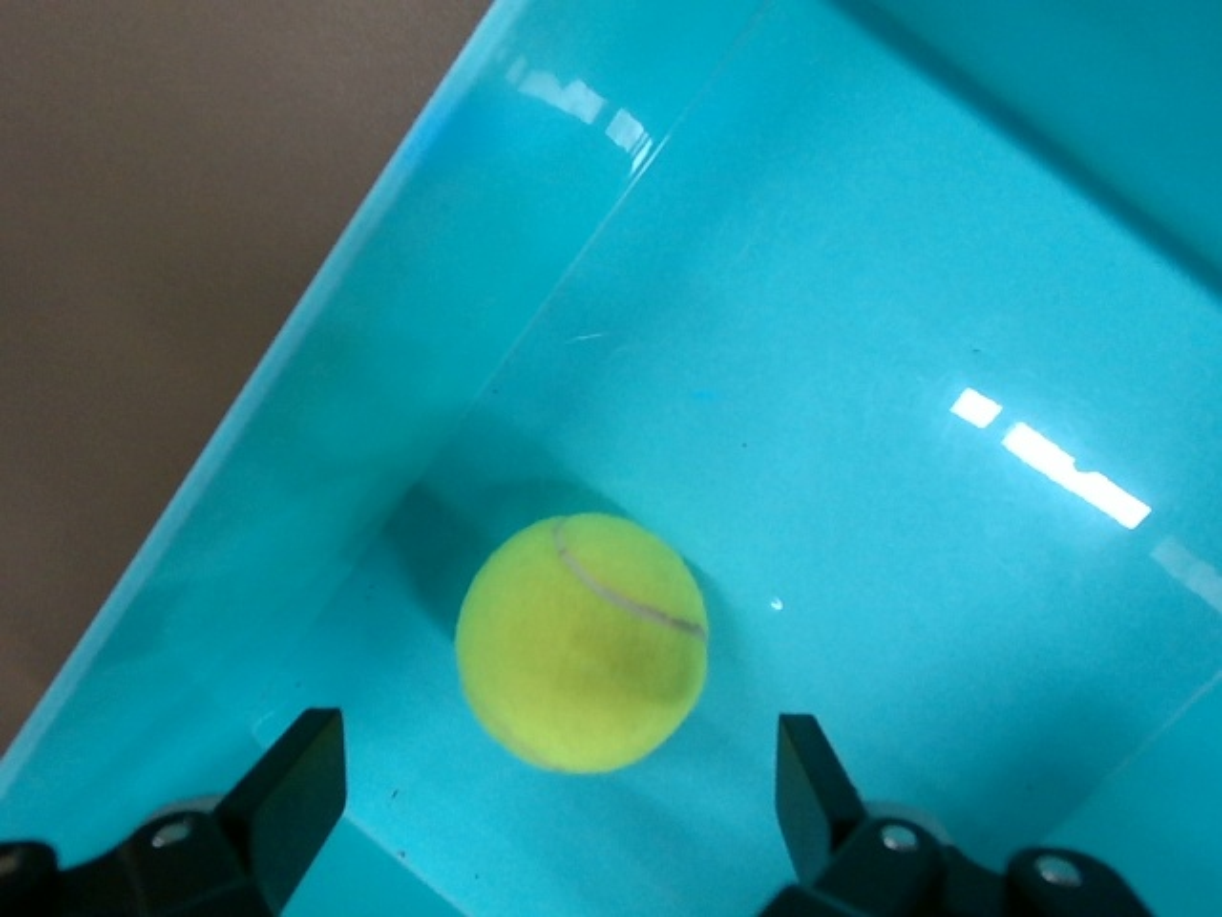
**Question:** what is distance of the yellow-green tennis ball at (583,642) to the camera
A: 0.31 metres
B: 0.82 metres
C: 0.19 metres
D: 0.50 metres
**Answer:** C

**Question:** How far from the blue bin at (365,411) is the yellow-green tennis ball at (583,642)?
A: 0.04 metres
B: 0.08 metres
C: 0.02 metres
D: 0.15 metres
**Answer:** B

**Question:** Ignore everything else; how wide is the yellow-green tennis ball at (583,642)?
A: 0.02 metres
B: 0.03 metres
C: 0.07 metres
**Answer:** C

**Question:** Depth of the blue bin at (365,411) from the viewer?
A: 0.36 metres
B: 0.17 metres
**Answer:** B

